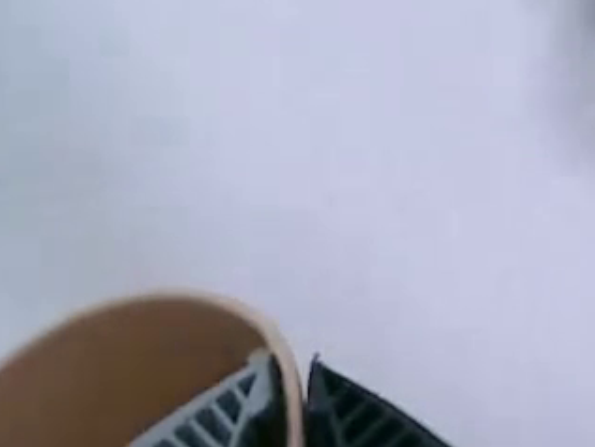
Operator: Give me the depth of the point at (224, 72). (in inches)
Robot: 11.4
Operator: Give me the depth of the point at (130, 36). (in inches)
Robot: 11.8
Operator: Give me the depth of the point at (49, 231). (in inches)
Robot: 12.9
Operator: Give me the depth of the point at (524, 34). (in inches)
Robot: 9.9
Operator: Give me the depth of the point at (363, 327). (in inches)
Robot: 11.3
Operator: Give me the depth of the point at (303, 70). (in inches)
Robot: 11.0
